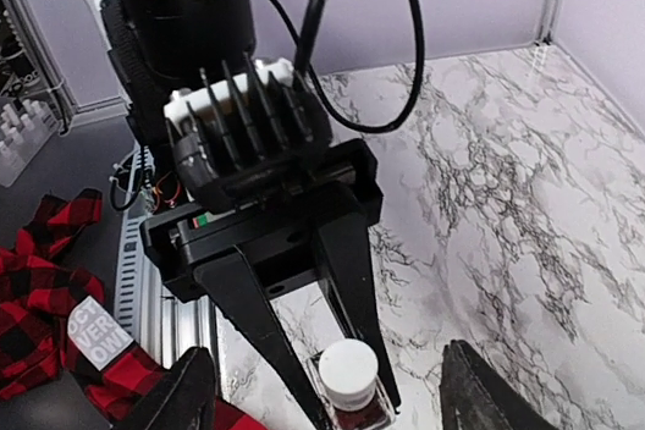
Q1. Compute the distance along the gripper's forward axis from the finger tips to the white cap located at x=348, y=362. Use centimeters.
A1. ~1.4 centimeters

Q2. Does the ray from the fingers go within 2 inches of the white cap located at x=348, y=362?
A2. yes

